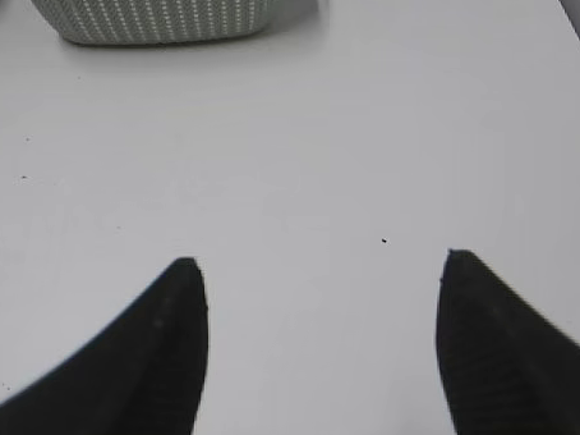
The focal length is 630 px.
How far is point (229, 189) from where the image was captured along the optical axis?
16.27 inches

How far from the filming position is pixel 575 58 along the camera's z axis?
0.473 m

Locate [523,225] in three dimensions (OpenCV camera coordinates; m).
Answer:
(0.147, 0.005, 0.388)

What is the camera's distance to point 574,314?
355 mm

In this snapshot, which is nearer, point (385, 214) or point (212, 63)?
point (385, 214)

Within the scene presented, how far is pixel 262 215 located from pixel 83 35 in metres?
0.211

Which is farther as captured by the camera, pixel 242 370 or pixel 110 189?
pixel 110 189

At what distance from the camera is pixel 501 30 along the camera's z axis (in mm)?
494

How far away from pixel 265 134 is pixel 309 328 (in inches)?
5.82

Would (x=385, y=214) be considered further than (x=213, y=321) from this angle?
Yes

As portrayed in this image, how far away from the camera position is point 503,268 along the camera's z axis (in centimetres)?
37.2

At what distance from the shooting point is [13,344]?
1.183 feet

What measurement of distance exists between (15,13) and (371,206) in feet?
1.124

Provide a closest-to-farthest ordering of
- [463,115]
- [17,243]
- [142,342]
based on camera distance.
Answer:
[142,342] → [17,243] → [463,115]

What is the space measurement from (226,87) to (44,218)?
0.511 feet

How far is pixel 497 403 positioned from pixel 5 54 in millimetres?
500

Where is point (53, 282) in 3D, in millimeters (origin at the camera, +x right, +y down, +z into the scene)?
(-137, 37, 381)

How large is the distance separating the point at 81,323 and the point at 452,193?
9.34 inches

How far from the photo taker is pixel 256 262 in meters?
0.381

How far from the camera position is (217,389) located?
341mm

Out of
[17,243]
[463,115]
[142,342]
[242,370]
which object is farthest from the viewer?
[463,115]

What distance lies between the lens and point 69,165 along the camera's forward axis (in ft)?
1.411

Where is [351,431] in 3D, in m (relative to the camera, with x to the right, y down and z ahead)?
(0.032, 0.108, 0.325)
